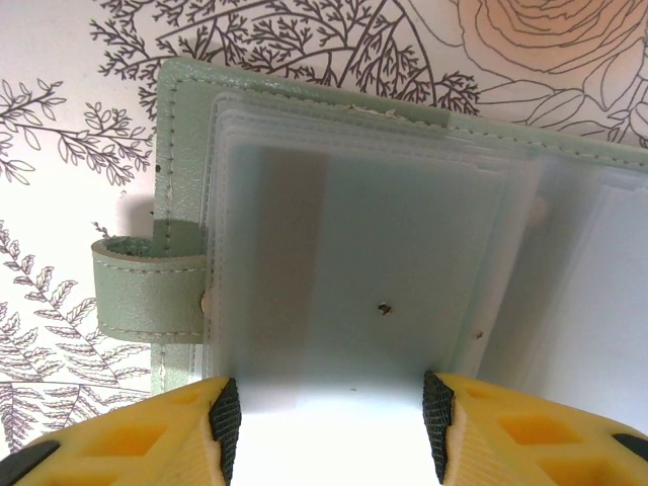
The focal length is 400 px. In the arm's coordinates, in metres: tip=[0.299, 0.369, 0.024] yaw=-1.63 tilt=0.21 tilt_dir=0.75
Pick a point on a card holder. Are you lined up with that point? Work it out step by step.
Card holder: at (182, 111)
Where the gripper would land: (332, 389)
Error right in the picture ~ -0.030 m
Error up in the picture ~ 0.063 m
Picture right, in the arm's axes = (cos(yaw), sin(yaw)) = (cos(-1.63), sin(-1.63)) = (-0.059, -0.998)
Picture up, in the arm's axes = (-sin(yaw), cos(yaw)) = (0.998, -0.059)
Move = error right * picture right + error up * picture up = -0.030 * (-0.059, -0.998) + 0.063 * (0.998, -0.059) = (0.065, 0.026) m
Goal = tip + move = (0.299, 0.369) + (0.065, 0.026) = (0.364, 0.395) m
Length of the move = sqrt(0.065**2 + 0.026**2) = 0.070 m
Lined up (within 0.02 m)? 0.070 >= 0.02, so no
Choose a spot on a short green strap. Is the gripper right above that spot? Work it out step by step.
Short green strap: at (147, 289)
Where the gripper would land: (332, 389)
Error right in the picture ~ -0.040 m
Error up in the picture ~ 0.026 m
Picture right, in the arm's axes = (cos(yaw), sin(yaw)) = (cos(-1.63), sin(-1.63)) = (-0.059, -0.998)
Picture up, in the arm's axes = (-sin(yaw), cos(yaw)) = (0.998, -0.059)
Move = error right * picture right + error up * picture up = -0.040 * (-0.059, -0.998) + 0.026 * (0.998, -0.059) = (0.028, 0.038) m
Goal = tip + move = (0.299, 0.369) + (0.028, 0.038) = (0.327, 0.407) m
Length of the move = sqrt(0.028**2 + 0.038**2) = 0.047 m
Lined up (within 0.02 m)? 0.047 >= 0.02, so no
